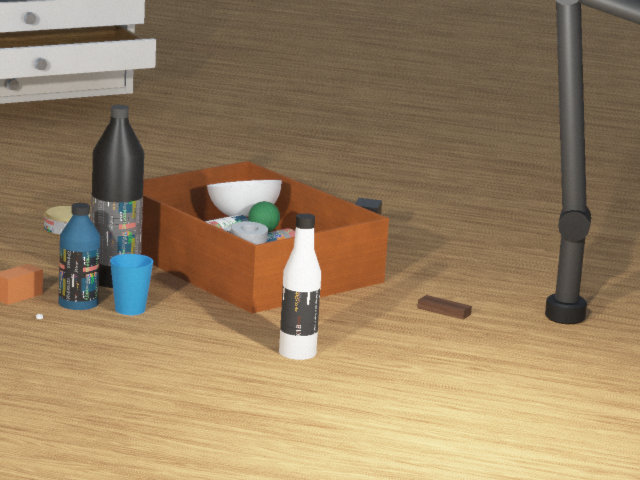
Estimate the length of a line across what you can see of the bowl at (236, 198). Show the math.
Real span ≈ 11.8 cm
Opposite edges: (212, 200), (277, 196)
Apparent span = √((277 - 212)² + (200 - 196)²) = 65 px
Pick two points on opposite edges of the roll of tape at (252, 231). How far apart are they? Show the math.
Real span ≈ 6.6 cm
Opposite edges: (232, 225), (266, 236)
Apparent span = √((266 - 232)² + (236 - 225)²) = 36 px
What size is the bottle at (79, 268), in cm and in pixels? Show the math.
Real span ≈ 17.9 cm
Opposite edges: (79, 203), (79, 309)
Apparent span = 309 - 203 = 106 px
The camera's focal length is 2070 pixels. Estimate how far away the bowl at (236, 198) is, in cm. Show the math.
Depth = focal length × real span / apparent span = 2070 × 11.8 / 65 = 375.8 cm
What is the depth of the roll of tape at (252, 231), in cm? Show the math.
Depth = focal length × real span / apparent span = 2070 × 6.6 / 36 = 379.5 cm
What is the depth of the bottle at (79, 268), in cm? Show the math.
Depth = focal length × real span / apparent span = 2070 × 17.9 / 106 = 349.6 cm
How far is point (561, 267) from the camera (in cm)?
352.4
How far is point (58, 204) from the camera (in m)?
3.999
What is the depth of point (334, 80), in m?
5.051
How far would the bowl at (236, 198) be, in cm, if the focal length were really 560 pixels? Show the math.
Depth = focal length × real span / apparent span = 560 × 11.8 / 65 = 101.7 cm
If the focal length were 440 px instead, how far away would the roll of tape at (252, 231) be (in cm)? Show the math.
Depth = focal length × real span / apparent span = 440 × 6.6 / 36 = 80.7 cm
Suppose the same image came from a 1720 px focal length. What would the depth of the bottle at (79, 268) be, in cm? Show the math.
Depth = focal length × real span / apparent span = 1720 × 17.9 / 106 = 290.5 cm
